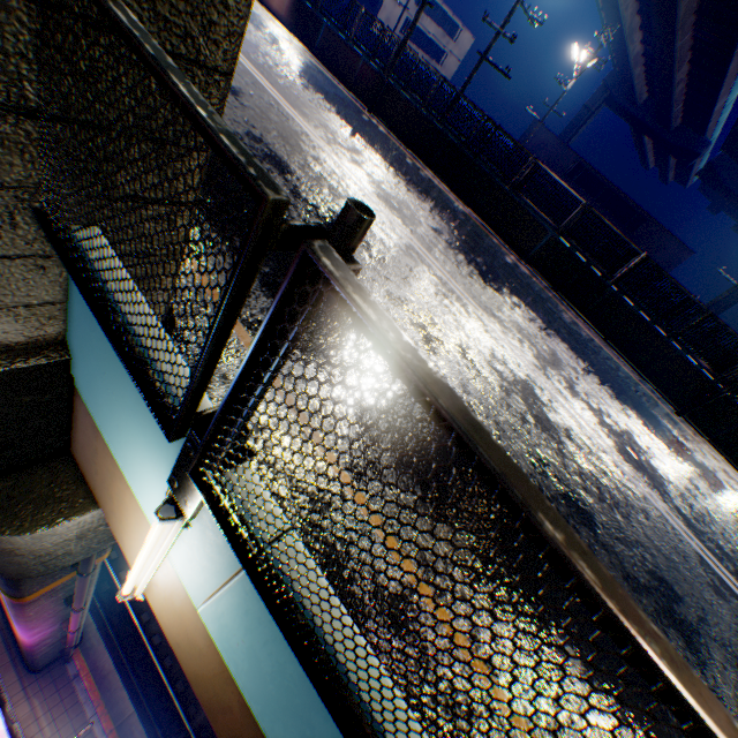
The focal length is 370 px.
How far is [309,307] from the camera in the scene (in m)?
0.90

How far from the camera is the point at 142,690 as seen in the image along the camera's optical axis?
14.5m

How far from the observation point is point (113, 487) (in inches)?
119

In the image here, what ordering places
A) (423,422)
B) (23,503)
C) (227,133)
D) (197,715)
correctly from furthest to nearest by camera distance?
(197,715) > (423,422) > (23,503) > (227,133)

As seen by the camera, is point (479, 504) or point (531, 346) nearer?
point (479, 504)

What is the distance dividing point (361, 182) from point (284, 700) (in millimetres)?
10107

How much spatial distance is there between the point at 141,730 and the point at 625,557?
17.1 m

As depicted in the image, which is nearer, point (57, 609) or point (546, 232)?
point (57, 609)

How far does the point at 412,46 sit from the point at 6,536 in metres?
62.5

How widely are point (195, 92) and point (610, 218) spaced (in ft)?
138

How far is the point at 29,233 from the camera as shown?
1.97 metres

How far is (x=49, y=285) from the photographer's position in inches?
89.2

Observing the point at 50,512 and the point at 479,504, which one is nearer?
the point at 50,512

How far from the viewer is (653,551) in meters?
5.93

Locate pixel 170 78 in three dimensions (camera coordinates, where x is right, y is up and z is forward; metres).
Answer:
(-0.51, 0.75, 0.96)

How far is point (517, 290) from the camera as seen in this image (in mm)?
11148

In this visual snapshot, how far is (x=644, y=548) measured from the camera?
5.85m

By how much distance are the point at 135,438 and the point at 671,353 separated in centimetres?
1490

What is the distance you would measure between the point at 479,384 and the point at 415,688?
4.37 meters

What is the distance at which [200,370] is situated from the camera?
4.09ft

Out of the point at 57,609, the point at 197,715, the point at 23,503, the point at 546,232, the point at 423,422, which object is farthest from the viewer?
the point at 197,715

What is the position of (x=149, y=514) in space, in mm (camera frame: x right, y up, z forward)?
(-1492, -991, 2506)

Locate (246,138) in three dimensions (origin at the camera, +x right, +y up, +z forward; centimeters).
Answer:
(-248, 464, 745)
